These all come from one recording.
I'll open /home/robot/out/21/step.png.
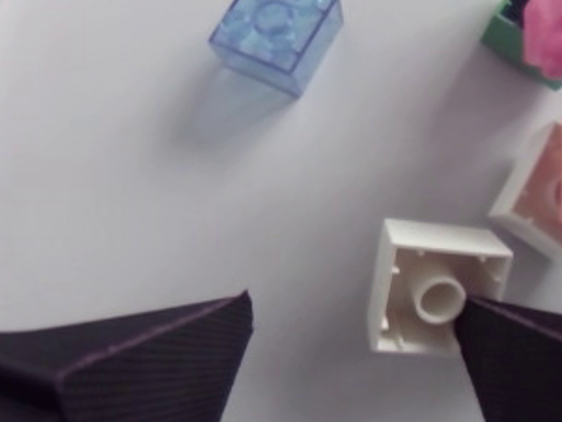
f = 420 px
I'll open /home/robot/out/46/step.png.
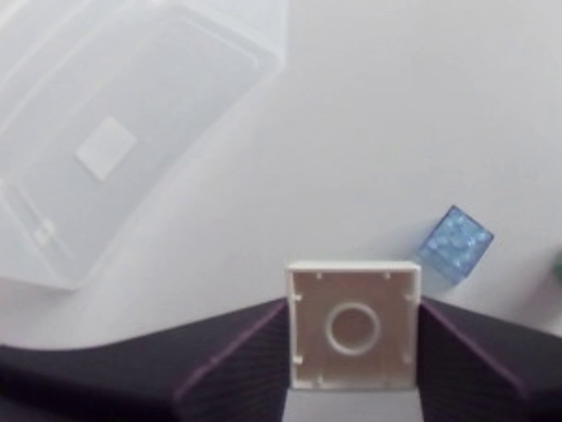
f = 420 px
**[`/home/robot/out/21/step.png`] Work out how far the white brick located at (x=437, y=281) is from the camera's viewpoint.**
92 mm.

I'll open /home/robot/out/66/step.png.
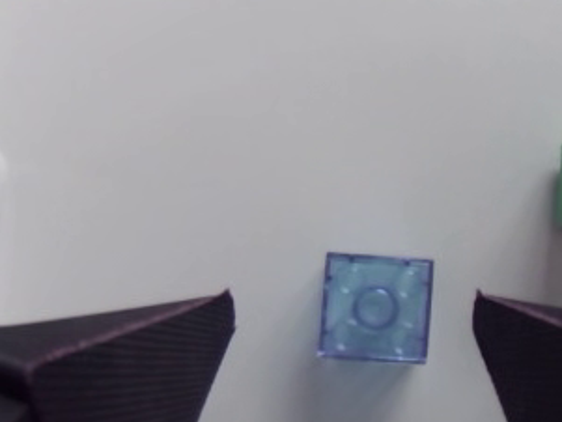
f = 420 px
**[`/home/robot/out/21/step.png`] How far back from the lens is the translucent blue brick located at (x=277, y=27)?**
121 mm.

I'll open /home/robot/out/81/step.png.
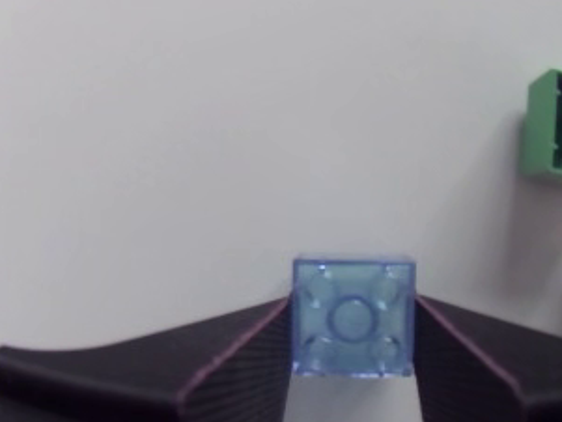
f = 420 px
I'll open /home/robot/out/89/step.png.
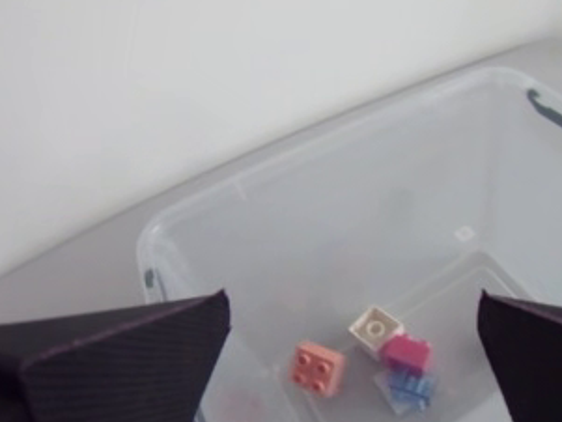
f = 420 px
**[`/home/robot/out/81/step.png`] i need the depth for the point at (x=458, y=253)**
121 mm.

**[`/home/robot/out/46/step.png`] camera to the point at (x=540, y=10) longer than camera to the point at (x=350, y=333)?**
Yes.

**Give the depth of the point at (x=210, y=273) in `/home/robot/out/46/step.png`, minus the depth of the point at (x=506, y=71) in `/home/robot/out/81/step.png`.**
132 mm.

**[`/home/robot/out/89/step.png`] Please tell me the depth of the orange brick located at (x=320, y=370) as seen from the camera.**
303 mm.

